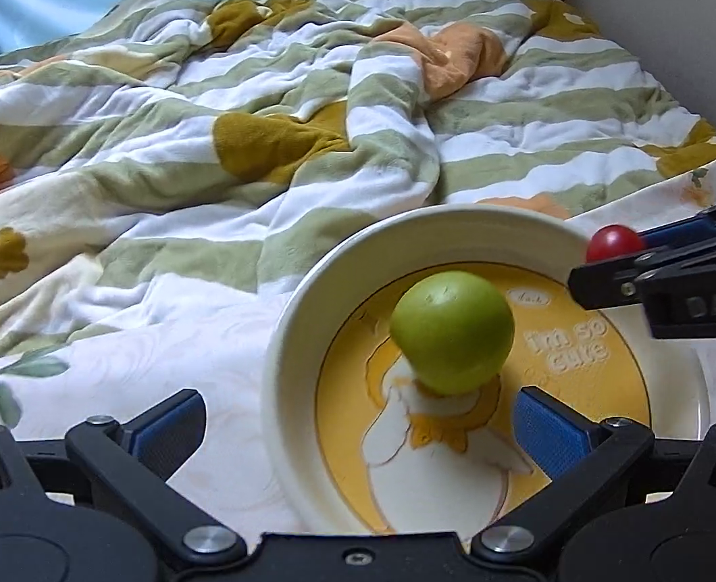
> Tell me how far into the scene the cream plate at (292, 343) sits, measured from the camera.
About 212 millimetres.
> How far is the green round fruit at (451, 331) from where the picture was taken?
About 195 millimetres.
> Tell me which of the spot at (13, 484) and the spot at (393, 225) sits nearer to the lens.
The spot at (13, 484).
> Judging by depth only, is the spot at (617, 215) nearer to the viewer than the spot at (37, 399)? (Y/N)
N.
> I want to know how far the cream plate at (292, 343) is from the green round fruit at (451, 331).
About 67 millimetres.
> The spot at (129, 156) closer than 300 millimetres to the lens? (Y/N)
N.
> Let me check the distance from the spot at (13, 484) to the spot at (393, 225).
About 206 millimetres.
